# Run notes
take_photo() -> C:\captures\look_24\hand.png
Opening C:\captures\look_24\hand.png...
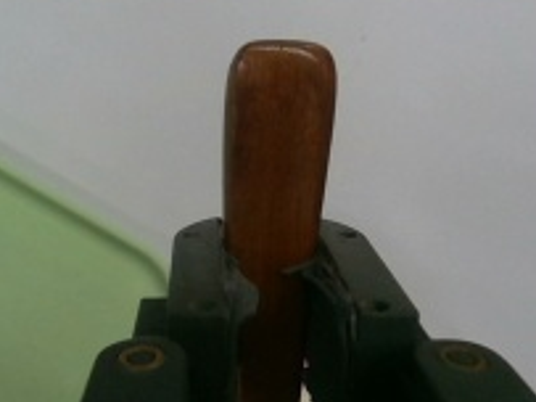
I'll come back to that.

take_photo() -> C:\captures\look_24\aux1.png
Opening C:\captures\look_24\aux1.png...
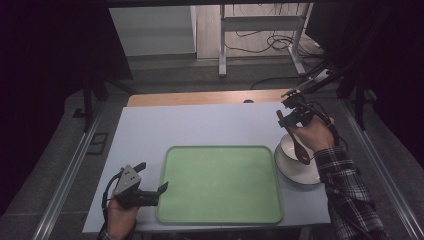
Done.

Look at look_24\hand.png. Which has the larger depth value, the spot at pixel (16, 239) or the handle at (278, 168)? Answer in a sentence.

The spot at pixel (16, 239) is farther.

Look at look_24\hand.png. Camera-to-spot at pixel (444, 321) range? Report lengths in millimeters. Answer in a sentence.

The camera is 260 millimeters from the spot at pixel (444, 321).

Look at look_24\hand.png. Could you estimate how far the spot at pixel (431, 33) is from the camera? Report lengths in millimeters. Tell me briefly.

Maybe 294 millimeters.

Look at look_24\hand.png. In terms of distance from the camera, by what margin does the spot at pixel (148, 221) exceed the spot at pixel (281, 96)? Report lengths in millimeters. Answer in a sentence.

I'd say 173 millimeters.

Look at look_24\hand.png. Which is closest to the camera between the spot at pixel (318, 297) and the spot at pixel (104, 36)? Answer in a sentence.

The nearer one is the spot at pixel (318, 297).

